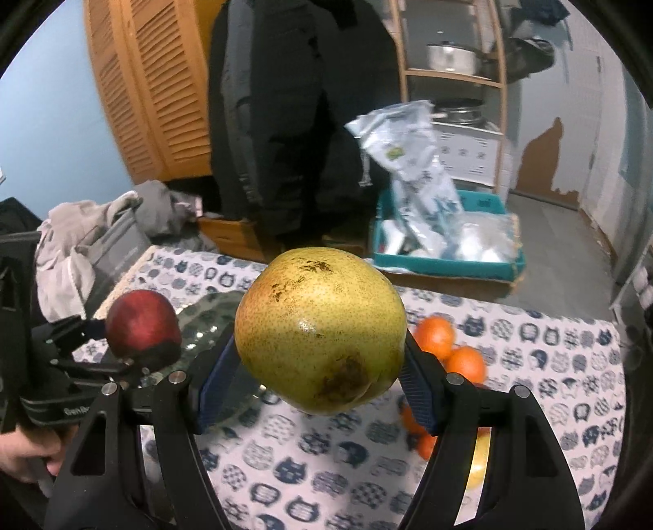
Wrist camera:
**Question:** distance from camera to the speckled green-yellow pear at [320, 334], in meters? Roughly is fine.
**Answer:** about 0.08 meters

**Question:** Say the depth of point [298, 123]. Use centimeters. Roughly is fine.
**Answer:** about 48 centimeters

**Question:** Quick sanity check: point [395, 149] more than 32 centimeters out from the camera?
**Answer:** yes

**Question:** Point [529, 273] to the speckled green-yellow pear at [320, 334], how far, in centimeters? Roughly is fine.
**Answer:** about 114 centimeters

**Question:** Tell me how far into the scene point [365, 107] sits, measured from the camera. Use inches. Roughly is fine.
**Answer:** about 19 inches

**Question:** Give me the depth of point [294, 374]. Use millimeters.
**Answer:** about 78 millimeters

